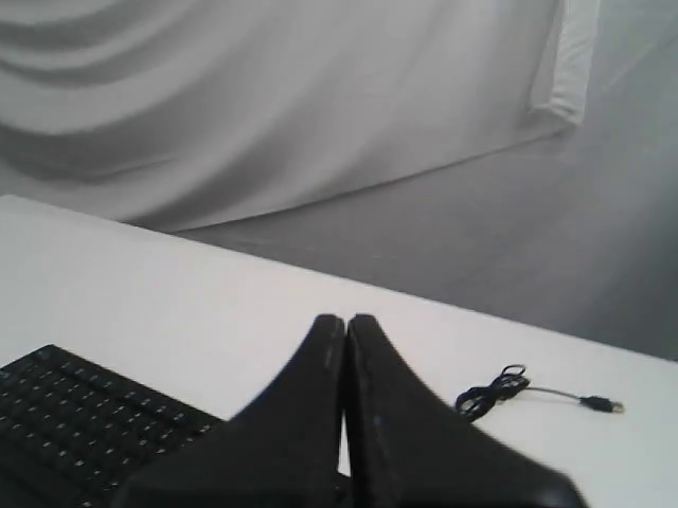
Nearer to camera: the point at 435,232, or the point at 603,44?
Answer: The point at 603,44
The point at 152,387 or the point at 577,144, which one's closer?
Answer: The point at 152,387
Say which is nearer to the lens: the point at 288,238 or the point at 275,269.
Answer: The point at 275,269
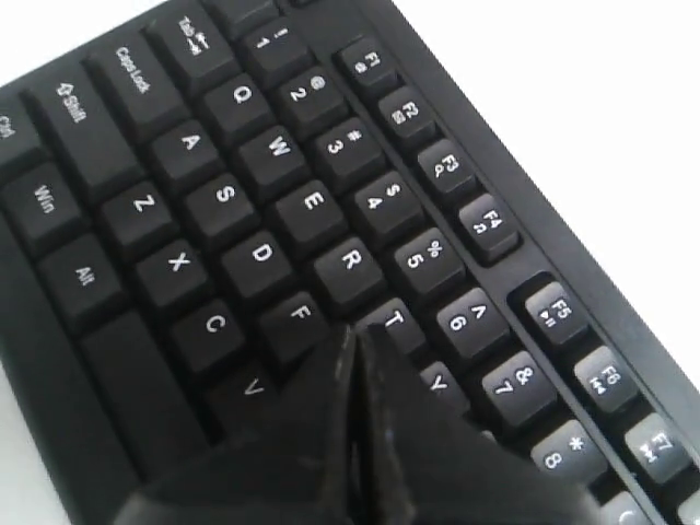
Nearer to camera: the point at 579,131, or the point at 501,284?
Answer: The point at 501,284
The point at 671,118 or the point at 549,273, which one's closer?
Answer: The point at 549,273
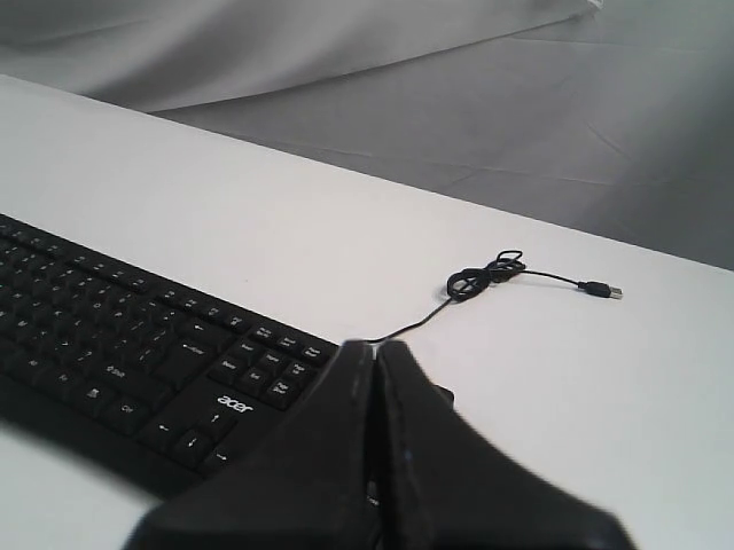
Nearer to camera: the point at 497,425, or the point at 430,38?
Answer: The point at 497,425
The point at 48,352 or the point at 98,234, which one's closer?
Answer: The point at 48,352
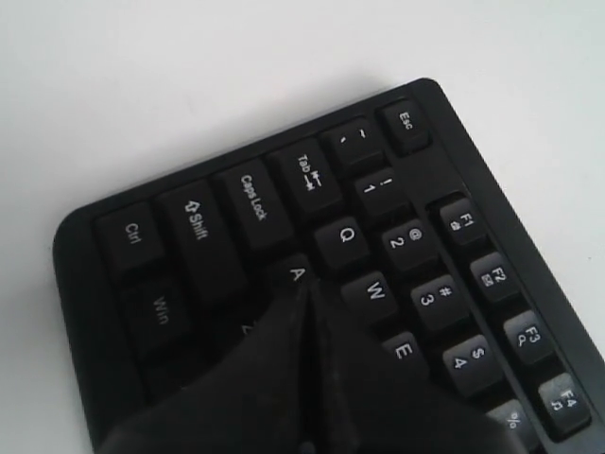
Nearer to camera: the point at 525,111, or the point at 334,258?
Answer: The point at 334,258
